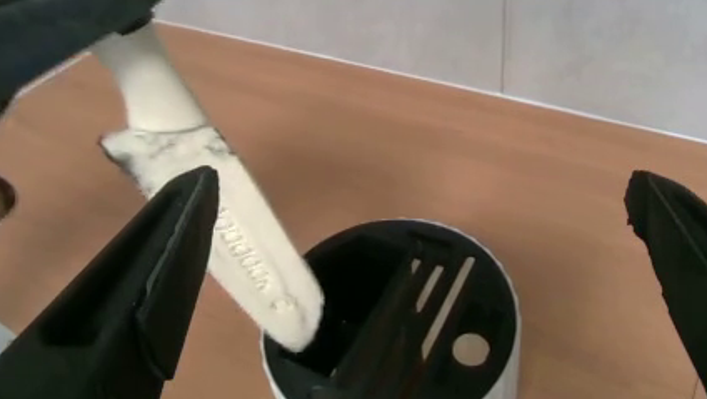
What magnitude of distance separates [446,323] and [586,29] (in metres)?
0.474

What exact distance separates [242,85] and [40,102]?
0.396 meters

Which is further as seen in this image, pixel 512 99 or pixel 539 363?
pixel 512 99

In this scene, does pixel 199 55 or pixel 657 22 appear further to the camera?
pixel 199 55

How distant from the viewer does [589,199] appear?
0.621m

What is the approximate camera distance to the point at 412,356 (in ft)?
0.947

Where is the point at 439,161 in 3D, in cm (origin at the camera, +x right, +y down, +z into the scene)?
(11.5, -5.1, 72.1)

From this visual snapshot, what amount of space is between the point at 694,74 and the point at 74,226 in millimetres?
787

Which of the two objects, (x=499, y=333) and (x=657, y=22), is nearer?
(x=499, y=333)

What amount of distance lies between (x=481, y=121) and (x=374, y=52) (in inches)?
8.32

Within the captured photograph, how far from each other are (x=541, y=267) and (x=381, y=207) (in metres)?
0.204

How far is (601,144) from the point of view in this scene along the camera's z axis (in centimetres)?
66.7

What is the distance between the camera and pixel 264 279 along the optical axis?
0.892ft

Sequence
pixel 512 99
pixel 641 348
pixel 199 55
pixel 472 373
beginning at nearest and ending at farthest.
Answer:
1. pixel 472 373
2. pixel 641 348
3. pixel 512 99
4. pixel 199 55

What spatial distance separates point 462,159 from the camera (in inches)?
28.10

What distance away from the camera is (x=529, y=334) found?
1.673ft

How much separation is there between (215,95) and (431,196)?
0.439 m

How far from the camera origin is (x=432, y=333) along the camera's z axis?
0.965 feet

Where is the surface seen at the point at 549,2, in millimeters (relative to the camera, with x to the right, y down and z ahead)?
(231, -232, 626)

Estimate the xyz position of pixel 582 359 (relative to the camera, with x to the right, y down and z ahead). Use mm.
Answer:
(209, 146, 484)

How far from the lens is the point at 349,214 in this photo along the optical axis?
0.670 metres

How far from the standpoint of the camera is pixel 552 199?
0.633 metres

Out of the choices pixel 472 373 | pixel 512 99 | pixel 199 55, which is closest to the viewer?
pixel 472 373
